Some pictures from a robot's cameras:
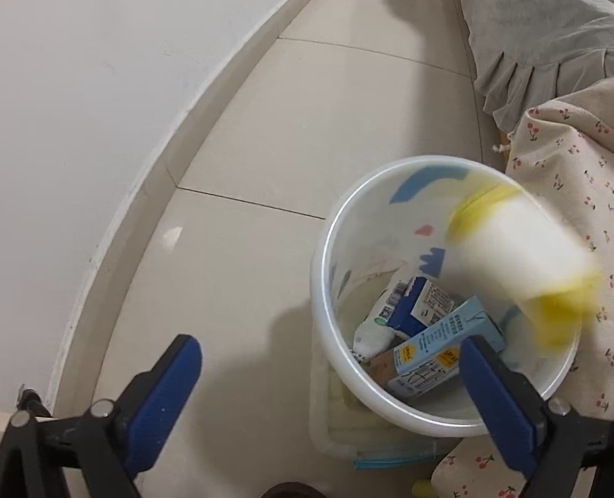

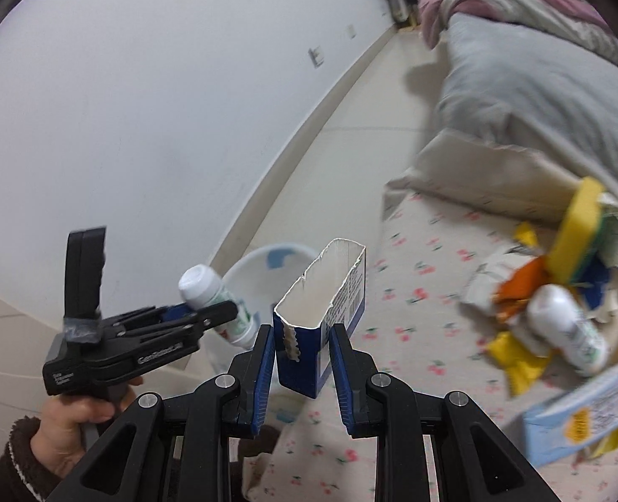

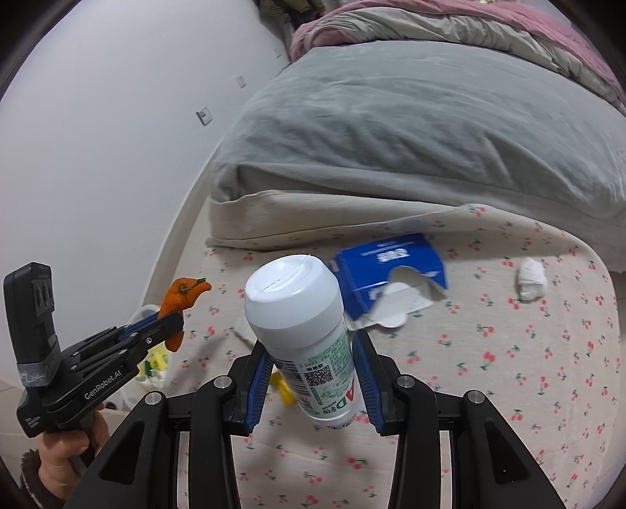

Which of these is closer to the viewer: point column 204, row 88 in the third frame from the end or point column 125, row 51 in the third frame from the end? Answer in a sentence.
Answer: The nearer one is point column 125, row 51 in the third frame from the end.
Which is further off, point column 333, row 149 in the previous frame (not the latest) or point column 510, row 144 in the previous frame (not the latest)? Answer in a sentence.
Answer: Point column 333, row 149 in the previous frame (not the latest) is the farther one.
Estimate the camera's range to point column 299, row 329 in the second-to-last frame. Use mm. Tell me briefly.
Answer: 105 millimetres from the camera.
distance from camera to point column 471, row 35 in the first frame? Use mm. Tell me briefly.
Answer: 727 millimetres.
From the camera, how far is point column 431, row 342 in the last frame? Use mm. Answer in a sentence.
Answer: That's 195 millimetres.
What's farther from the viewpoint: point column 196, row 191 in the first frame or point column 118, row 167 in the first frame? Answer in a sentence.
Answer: Point column 196, row 191 in the first frame is further.
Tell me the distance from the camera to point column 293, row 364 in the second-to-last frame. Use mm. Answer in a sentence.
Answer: It's 119 millimetres away.
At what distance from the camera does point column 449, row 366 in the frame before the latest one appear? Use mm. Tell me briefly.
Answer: 177 millimetres, roughly.
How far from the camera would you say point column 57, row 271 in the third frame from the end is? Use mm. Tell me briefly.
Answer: Roughly 341 millimetres from the viewpoint.
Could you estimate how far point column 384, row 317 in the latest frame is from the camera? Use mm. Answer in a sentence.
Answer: It's roughly 212 millimetres from the lens.
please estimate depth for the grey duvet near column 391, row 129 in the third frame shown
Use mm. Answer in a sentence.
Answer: I'd say 180 millimetres.
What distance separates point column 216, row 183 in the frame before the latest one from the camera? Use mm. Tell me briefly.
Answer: 683 millimetres.
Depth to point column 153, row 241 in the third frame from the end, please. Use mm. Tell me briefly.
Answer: Around 536 millimetres.
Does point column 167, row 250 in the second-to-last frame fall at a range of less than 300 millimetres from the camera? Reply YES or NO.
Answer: NO
